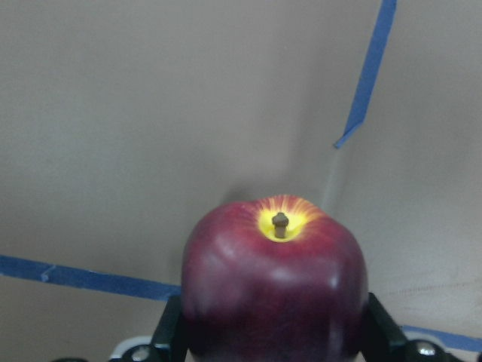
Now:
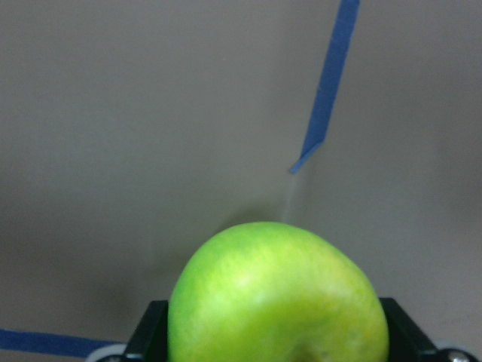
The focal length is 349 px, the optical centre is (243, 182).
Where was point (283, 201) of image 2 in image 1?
[328, 172]
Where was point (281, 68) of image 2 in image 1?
[331, 58]
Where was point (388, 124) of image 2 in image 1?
[416, 110]
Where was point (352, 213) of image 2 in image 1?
[383, 185]
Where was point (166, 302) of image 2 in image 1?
on the gripper
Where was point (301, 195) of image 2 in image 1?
[343, 167]
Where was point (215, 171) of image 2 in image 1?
[273, 143]
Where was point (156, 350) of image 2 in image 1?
on the gripper
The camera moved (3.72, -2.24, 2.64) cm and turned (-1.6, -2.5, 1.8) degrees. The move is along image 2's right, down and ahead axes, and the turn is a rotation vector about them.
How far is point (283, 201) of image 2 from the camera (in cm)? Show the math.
Match in image 1: (328, 172)
Lens distortion: small
Without the rotation = (328, 172) rotated by (1.6, 2.5, -1.8) degrees = (344, 159)
Disparity in x = 344 − 283 = 61 px
Pixels from centre = 344 − 243 = 101 px
Depth = (focal length × move right − pixels from centre × move ahead) ÷ disparity = (349 × 3.72 − 101 × 2.64) ÷ 61 = (1298.28 − 266.64) ÷ 61 = 1031.64 ÷ 61 = 16.9 cm
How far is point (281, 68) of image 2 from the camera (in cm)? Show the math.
Match in image 1: (331, 58)
Lens distortion: small
Without the rotation = (331, 58) rotated by (1.6, 2.5, -1.8) degrees = (344, 42)
Disparity in x = 344 − 281 = 63 px
Pixels from centre = 344 − 243 = 101 px
Depth = (focal length × move right − pixels from centre × move ahead) ÷ disparity = (349 × 3.72 − 101 × 2.64) ÷ 63 = (1298.28 − 266.64) ÷ 63 = 1031.64 ÷ 63 = 16.4 cm
